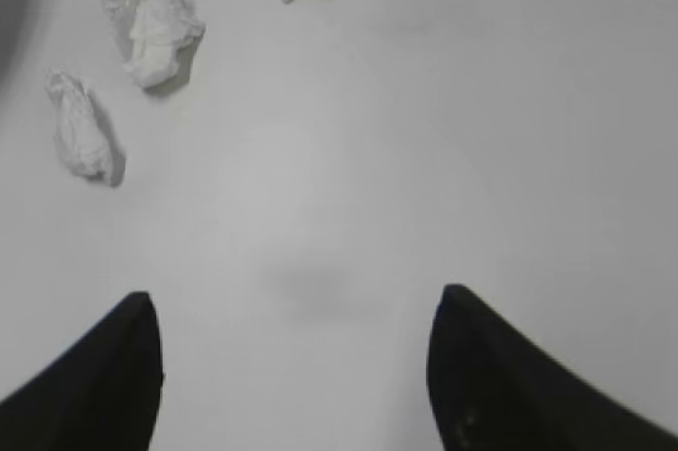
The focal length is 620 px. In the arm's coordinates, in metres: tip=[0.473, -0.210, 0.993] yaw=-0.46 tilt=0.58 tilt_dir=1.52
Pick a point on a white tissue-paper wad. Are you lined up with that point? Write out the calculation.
White tissue-paper wad: at (153, 20)
Going straight down, the gripper lands at: (389, 300)
Gap right in the image ≈ -0.121 m
Gap up in the image ≈ 0.151 m
Image right, in the arm's axes = (cos(yaw), sin(yaw)) = (cos(-0.46), sin(-0.46)) = (0.896, -0.444)
Image up, in the arm's axes = (-sin(yaw), cos(yaw)) = (0.444, 0.896)
Move = gap right × image right + gap up × image up = -0.121 × (0.896, -0.444) + 0.151 × (0.444, 0.896) = (-0.041, 0.189) m
Target = tip + move = (0.473, -0.210) + (-0.041, 0.189) = (0.432, -0.021) m
Distance to move = √((-0.041)² + 0.189²) = 0.193 m
Lined up (within 0.02 m)? 0.193 ≥ 0.02, so no
